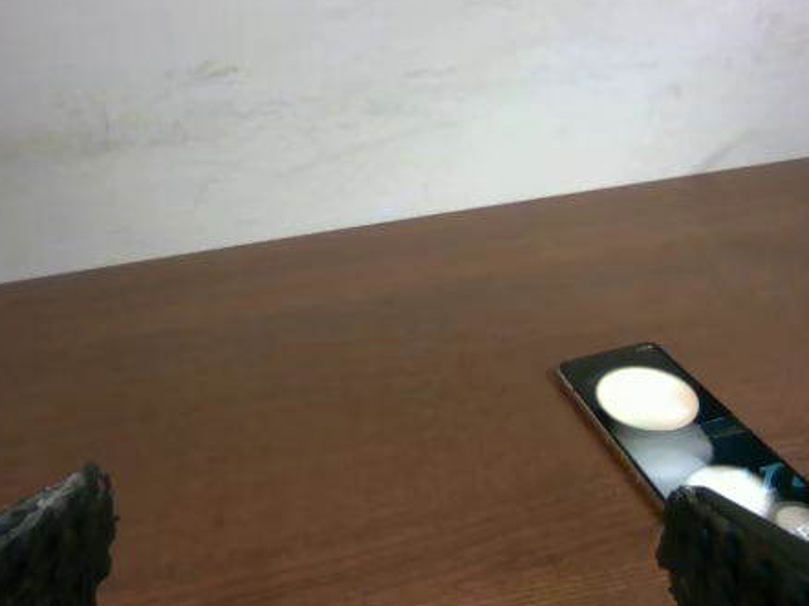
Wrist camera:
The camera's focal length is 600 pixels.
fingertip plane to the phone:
18.0 cm.
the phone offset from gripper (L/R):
15.2 cm to the right.
